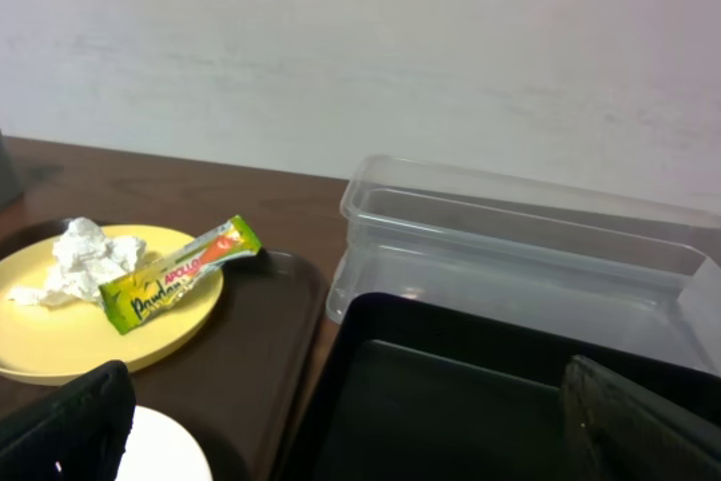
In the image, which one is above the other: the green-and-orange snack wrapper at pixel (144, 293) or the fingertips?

The green-and-orange snack wrapper at pixel (144, 293).

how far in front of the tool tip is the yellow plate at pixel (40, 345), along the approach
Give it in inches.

6.8 in.

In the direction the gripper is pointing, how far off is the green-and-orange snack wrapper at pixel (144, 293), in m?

0.218 m.

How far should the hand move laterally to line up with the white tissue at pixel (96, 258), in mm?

Left by 193 mm.

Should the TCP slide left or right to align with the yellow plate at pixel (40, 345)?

Left.

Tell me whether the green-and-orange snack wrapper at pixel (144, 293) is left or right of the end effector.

Left.

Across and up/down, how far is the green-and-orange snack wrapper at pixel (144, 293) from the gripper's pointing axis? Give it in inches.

Left by 6.0 in and down by 4.3 in.

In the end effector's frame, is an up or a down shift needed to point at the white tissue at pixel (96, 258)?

Down.

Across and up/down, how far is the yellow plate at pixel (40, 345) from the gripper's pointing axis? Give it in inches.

Left by 8.4 in and down by 4.9 in.

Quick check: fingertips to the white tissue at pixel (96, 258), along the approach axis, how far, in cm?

23.2 cm.

